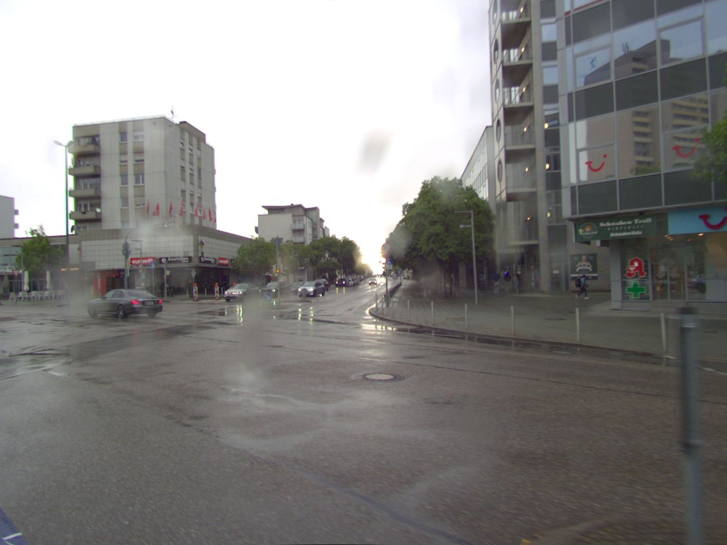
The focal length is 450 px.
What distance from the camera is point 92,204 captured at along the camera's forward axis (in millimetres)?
64430

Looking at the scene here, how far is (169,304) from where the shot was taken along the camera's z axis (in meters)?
21.8

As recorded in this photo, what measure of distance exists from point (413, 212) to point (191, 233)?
26.4m

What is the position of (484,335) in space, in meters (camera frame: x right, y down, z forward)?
(4.03, 2.05, 15.47)

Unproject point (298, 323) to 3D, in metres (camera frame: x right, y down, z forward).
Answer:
(-2.89, 2.19, 19.81)

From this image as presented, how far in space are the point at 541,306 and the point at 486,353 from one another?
18557mm

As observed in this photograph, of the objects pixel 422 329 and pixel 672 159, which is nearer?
pixel 422 329

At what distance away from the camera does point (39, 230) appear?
5333 cm

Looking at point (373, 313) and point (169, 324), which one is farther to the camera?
point (373, 313)

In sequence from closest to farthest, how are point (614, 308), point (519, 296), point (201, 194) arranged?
1. point (614, 308)
2. point (519, 296)
3. point (201, 194)

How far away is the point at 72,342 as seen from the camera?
12.7 metres

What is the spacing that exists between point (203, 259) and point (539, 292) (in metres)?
35.8

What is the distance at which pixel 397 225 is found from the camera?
42.8 m

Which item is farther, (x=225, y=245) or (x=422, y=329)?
(x=225, y=245)

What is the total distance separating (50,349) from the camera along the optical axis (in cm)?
1135

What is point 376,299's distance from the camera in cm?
2598

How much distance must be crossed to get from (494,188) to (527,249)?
846 centimetres

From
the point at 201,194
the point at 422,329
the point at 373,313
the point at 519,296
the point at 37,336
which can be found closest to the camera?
the point at 37,336

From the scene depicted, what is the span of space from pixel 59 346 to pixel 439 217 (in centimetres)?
3024

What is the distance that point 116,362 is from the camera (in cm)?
5091

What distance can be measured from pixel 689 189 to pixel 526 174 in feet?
75.4

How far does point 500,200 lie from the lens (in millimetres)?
41049

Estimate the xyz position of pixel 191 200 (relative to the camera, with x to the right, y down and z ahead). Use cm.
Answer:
(-2588, -1060, 6667)
